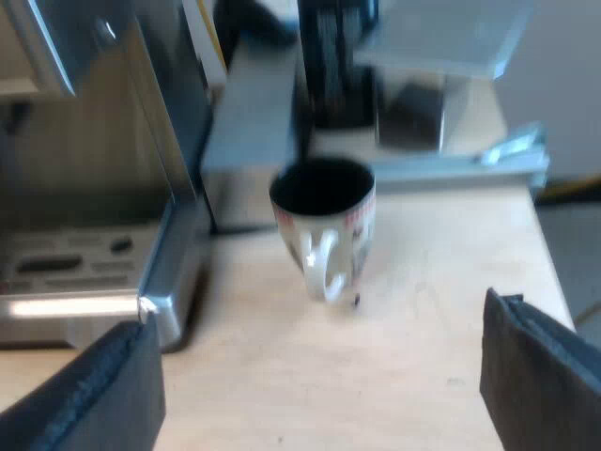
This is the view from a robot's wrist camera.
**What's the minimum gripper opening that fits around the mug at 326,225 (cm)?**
7.4

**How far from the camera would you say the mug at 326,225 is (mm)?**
418

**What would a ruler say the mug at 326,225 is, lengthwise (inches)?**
4.7

